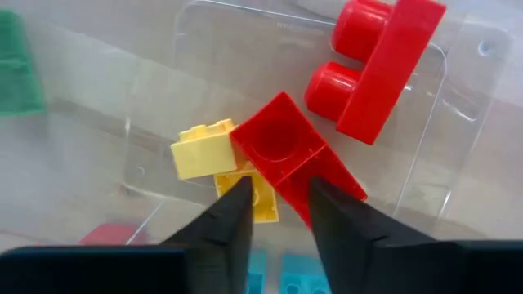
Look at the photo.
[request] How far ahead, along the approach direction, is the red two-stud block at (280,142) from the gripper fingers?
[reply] Around 0.02 m forward.
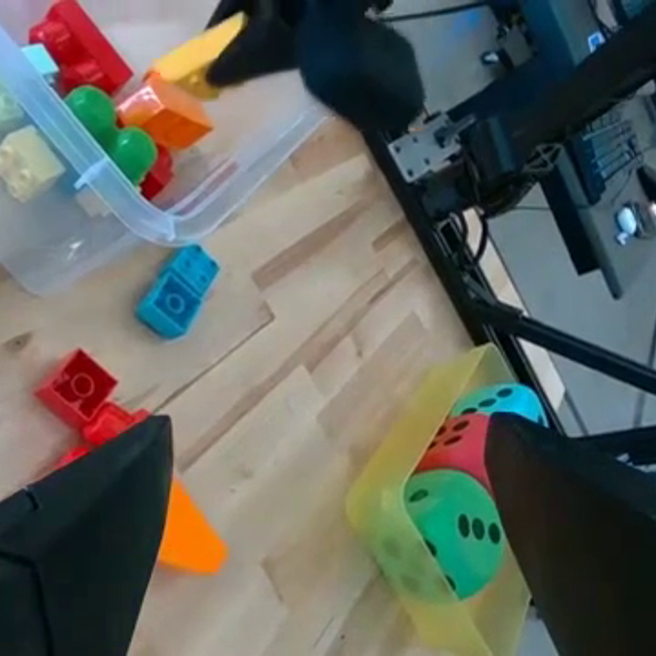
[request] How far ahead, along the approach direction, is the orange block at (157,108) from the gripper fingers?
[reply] Around 0.30 m forward.
